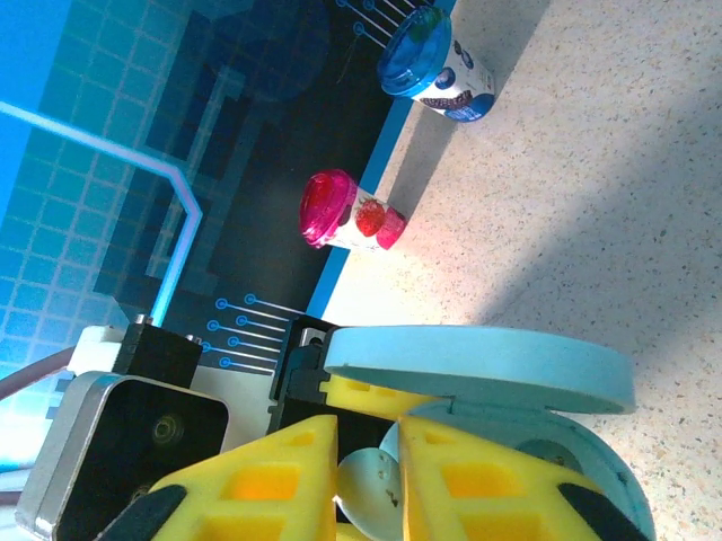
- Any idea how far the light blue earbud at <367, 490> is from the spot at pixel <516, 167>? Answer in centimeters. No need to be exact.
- 40 cm
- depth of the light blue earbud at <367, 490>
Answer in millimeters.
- 88 mm
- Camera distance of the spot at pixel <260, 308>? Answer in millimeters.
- 691 mm
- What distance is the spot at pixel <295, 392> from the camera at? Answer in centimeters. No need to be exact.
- 15 cm
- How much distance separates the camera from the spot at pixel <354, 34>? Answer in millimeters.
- 633 mm
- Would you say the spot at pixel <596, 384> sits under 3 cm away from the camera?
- No
